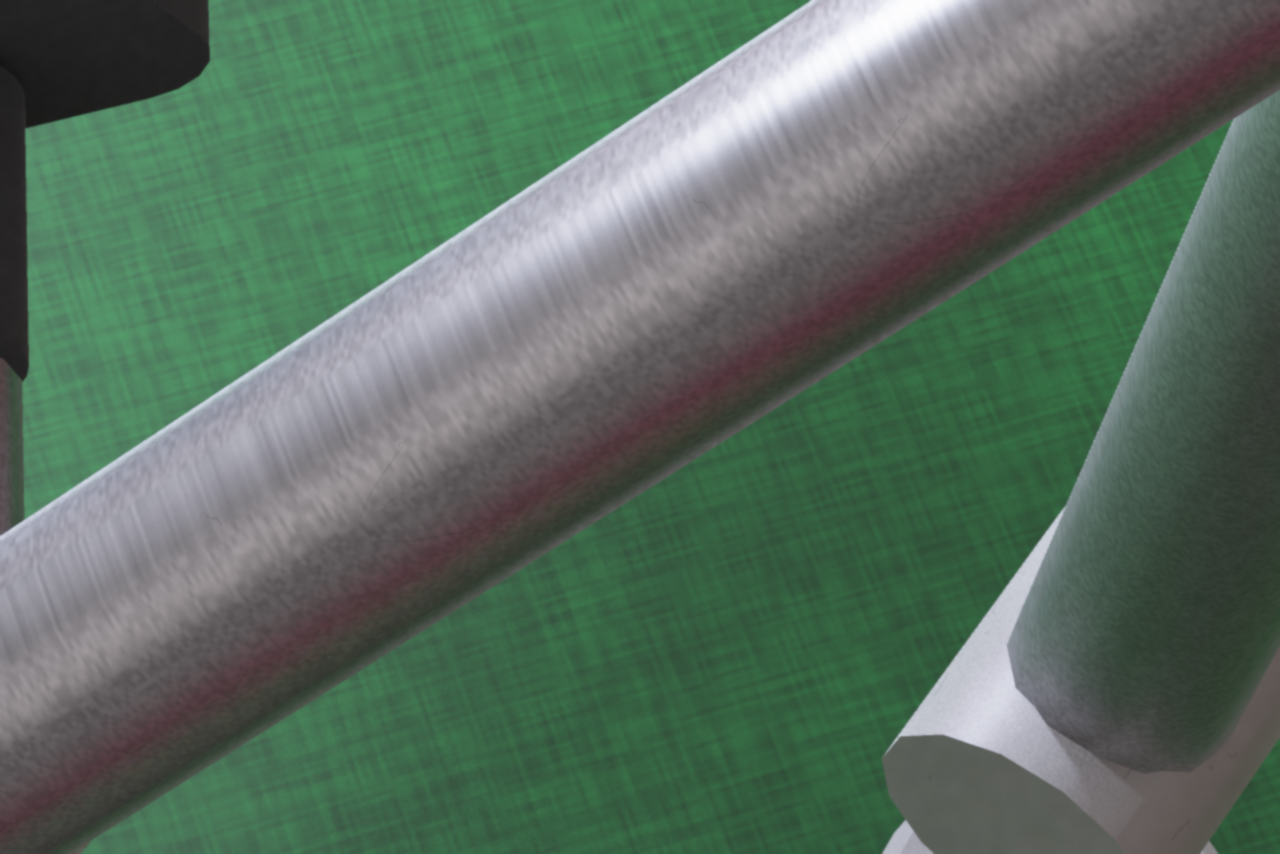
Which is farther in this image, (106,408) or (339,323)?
(106,408)

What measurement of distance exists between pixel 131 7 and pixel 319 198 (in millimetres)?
409

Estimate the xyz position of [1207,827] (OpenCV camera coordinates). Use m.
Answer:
(0.111, 0.078, 1.086)

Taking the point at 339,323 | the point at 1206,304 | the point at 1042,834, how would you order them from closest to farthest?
the point at 339,323, the point at 1206,304, the point at 1042,834

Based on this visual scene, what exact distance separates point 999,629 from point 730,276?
11.65 inches

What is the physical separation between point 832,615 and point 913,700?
2.8 centimetres

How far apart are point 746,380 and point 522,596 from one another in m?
0.45

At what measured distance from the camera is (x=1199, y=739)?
1.06 meters

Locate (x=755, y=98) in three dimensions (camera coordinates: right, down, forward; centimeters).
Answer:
(1.7, -4.8, 80.5)

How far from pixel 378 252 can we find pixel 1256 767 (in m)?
0.30

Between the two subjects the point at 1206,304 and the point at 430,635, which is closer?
the point at 1206,304

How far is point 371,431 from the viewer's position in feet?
2.71

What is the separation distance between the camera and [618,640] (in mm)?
1258

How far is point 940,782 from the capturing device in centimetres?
108.8

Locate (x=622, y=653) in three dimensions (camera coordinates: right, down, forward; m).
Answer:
(-0.004, 0.051, 1.256)

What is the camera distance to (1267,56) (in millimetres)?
787

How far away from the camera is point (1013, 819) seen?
1.08 meters

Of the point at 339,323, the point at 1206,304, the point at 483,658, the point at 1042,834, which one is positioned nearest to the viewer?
the point at 339,323

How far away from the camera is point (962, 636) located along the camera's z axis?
1261 mm

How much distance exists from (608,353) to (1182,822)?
29.7 centimetres

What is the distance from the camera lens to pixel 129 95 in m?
0.94

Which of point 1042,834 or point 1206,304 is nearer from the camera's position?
point 1206,304

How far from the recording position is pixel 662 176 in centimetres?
81.0
